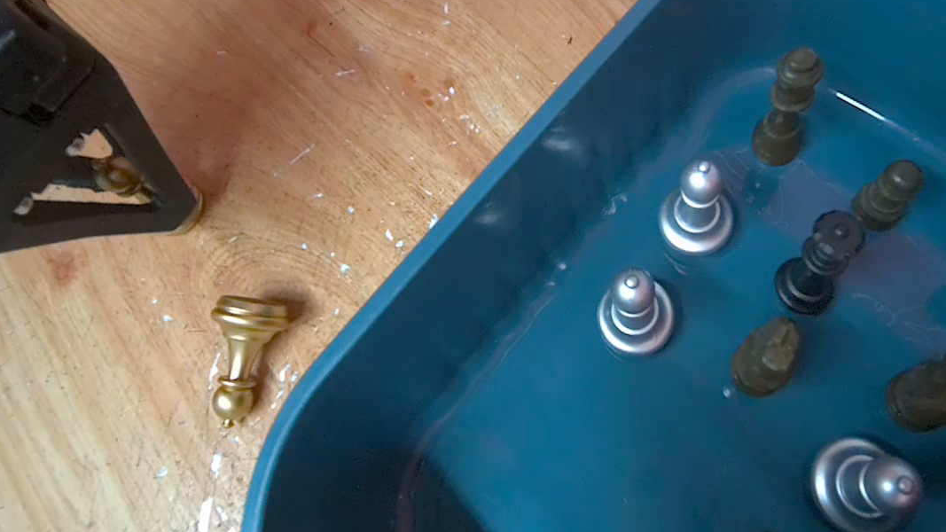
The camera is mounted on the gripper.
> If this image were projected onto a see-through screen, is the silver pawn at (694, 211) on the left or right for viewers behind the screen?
left
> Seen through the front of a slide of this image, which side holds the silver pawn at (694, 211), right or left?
right
